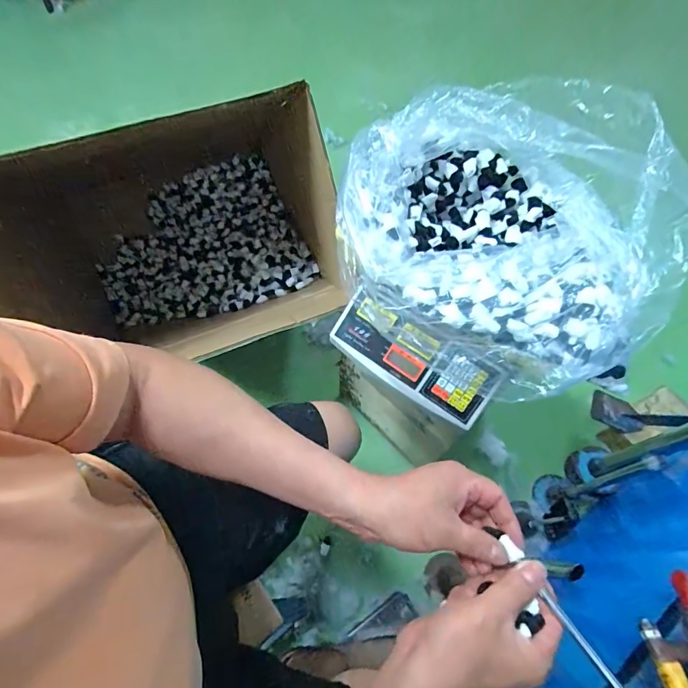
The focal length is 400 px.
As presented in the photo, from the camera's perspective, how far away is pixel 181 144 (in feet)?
3.283

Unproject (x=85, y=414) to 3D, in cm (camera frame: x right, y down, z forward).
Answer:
(-18.5, 5.1, 28.7)

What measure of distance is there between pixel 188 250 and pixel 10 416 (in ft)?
2.950

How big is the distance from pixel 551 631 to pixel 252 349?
0.948 meters

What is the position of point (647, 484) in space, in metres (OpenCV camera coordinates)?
(0.648, 0.299, 0.866)

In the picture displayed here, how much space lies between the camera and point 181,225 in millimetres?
1108

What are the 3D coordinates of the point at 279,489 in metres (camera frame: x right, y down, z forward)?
(-0.056, 0.126, 0.350)

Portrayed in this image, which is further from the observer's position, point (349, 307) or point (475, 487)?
point (349, 307)

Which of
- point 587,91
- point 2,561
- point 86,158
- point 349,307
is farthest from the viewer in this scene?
point 86,158

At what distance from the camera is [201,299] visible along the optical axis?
101.1 cm

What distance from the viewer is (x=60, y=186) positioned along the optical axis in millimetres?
1014

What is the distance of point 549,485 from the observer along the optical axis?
3.118ft

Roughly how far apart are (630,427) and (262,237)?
38.80 inches

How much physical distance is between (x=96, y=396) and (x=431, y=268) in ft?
1.198

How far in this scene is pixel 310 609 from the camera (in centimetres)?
80.1

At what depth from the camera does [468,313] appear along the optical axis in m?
0.466

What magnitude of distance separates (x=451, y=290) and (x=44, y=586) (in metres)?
0.425

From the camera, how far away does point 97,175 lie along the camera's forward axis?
1010 millimetres

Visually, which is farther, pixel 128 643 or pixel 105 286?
pixel 105 286

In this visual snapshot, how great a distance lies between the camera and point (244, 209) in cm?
106.7

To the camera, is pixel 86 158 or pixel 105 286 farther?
pixel 105 286

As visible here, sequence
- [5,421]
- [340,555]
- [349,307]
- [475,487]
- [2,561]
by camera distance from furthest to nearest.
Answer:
[340,555]
[349,307]
[475,487]
[5,421]
[2,561]

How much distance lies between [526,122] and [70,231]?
1137 mm
